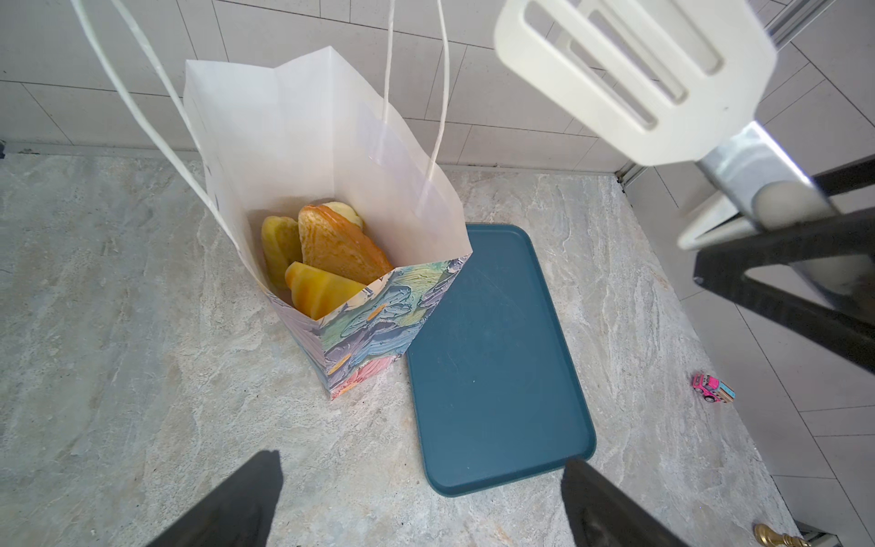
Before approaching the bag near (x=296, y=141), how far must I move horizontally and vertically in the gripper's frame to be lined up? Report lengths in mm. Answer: Shift 117 millimeters left and 75 millimeters up.
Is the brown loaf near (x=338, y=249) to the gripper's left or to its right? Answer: Going by the photo, left.
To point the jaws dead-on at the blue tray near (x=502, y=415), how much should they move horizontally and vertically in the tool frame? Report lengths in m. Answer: Go 0.119 meters right and 0.260 meters down.
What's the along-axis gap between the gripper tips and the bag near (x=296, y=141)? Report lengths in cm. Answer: 26.3 centimeters ahead.
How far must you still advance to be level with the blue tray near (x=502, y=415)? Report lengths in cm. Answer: The blue tray near (x=502, y=415): 25.6 centimeters.
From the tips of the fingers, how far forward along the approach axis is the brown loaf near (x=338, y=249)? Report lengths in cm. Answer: It's 23.3 centimeters.
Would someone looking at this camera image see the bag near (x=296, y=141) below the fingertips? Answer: No.
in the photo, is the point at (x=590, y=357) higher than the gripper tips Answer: Yes.
